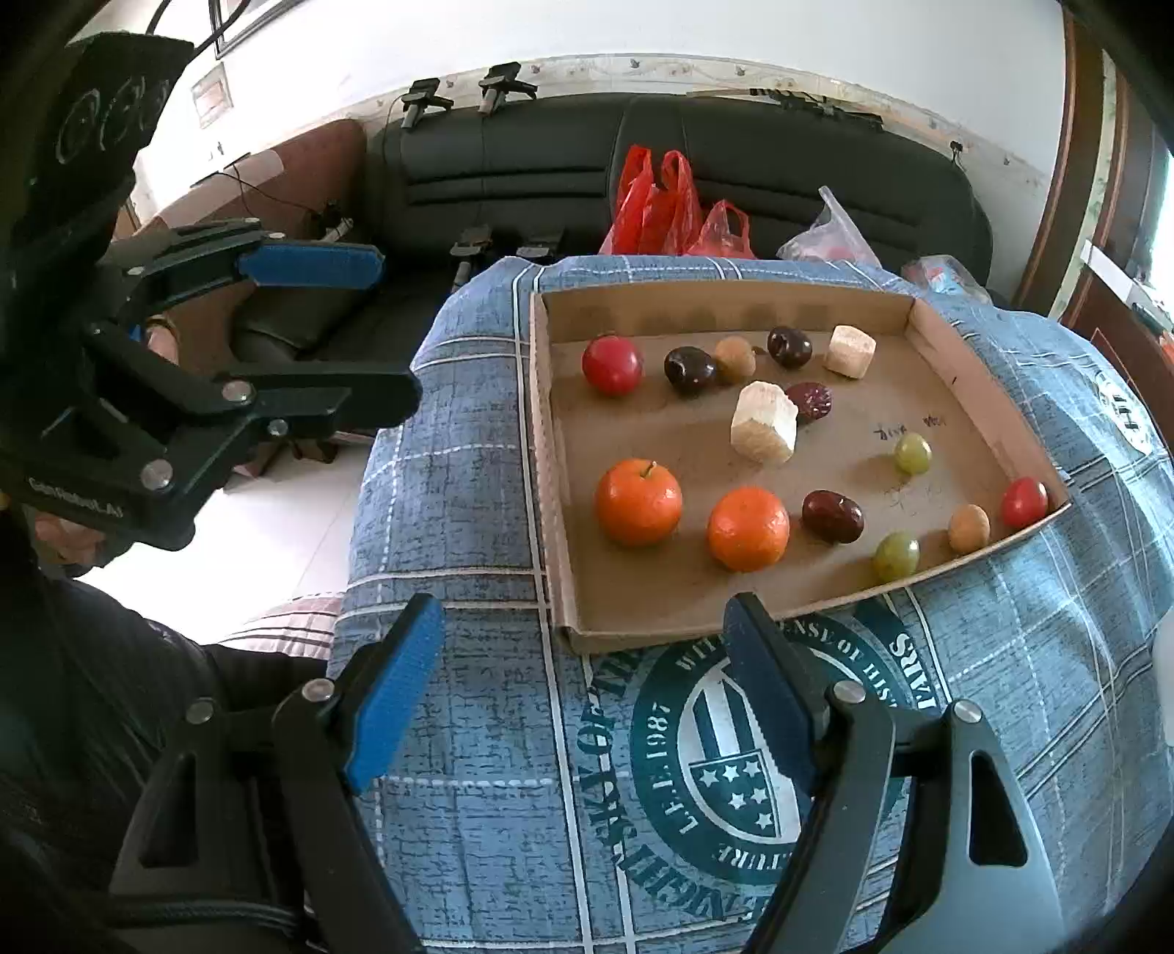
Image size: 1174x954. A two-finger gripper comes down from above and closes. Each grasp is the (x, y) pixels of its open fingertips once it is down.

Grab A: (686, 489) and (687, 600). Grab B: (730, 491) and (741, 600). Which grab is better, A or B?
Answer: B

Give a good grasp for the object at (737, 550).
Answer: [[727, 479], [751, 616]]

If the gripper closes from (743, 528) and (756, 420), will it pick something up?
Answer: No

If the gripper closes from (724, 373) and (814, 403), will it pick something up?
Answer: No

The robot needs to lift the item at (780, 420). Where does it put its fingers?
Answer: [[710, 417], [810, 450]]

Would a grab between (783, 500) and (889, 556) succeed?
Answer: No

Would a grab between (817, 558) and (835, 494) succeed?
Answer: Yes

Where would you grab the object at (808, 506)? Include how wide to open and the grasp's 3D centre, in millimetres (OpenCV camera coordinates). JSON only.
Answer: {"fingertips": [[812, 570], [849, 492]], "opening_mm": 50, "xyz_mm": [113, 20, 180]}

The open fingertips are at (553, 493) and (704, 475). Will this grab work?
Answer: No

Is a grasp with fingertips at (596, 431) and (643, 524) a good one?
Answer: No

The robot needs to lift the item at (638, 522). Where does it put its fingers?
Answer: [[629, 583], [645, 456]]

